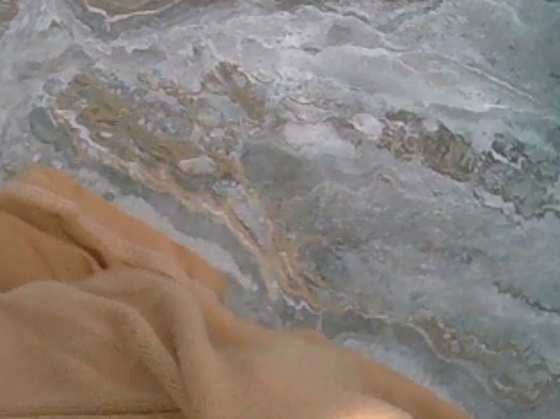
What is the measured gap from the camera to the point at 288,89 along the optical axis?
12.83 inches

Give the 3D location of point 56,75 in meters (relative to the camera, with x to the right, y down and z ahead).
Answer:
(-0.090, -0.054, 0.273)

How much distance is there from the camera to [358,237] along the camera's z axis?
1.075 feet

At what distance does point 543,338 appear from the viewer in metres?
0.371

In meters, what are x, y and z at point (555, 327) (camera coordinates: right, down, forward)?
(0.143, 0.062, 0.377)

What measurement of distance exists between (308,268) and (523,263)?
130mm

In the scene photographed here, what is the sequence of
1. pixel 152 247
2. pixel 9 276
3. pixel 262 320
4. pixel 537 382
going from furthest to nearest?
pixel 537 382, pixel 262 320, pixel 152 247, pixel 9 276

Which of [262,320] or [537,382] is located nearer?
[262,320]

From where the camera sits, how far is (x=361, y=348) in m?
0.317

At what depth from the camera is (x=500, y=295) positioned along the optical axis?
36.3cm

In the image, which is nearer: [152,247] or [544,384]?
[152,247]

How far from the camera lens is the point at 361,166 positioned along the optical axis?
1.106ft

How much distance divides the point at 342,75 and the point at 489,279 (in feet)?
0.416

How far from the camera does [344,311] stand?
316 millimetres

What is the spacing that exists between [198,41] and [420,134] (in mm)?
124

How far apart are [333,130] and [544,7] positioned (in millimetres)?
181

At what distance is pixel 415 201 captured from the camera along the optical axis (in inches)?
13.72

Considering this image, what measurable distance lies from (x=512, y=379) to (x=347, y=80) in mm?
168

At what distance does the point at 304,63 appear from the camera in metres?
0.334

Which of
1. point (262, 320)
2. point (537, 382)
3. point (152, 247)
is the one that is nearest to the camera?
point (152, 247)

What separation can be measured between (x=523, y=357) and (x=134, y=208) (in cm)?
21.2

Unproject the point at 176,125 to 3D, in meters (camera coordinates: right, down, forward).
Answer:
(-0.044, -0.036, 0.294)
